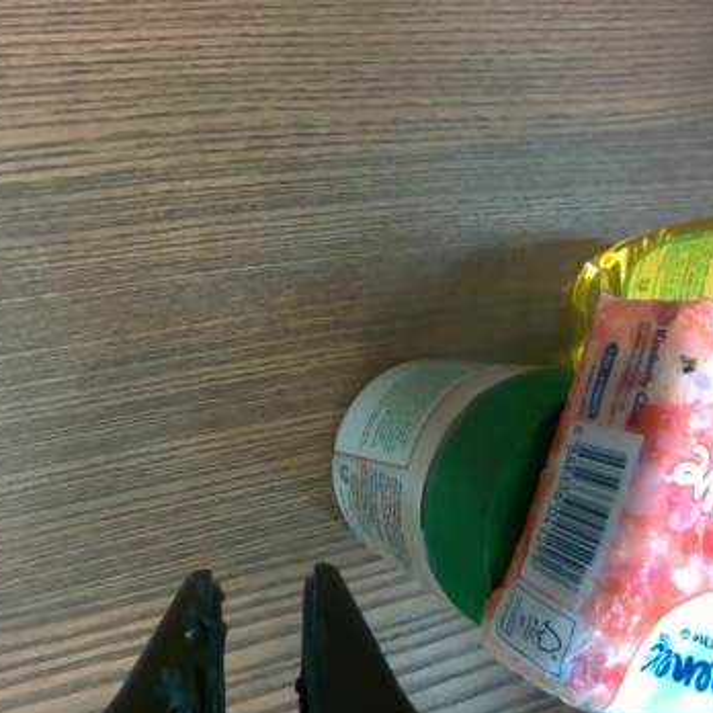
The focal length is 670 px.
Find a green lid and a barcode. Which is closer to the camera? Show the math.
Green lid: at (490, 462), depth ≈ 14.0 cm
Barcode: at (580, 513), depth ≈ 11.9 cm
Compare the depths: 11.9 < 14.0
Answer: barcode
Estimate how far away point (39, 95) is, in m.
0.185
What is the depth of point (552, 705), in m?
0.248
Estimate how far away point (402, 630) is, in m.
0.227
